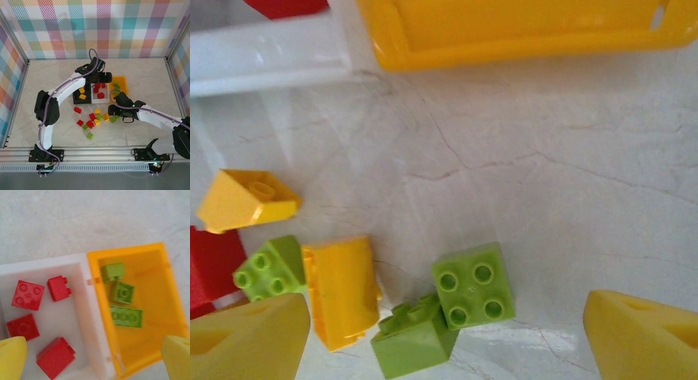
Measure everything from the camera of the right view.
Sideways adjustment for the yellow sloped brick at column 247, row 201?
left by 9.7 cm
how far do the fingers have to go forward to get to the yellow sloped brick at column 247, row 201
6.6 cm
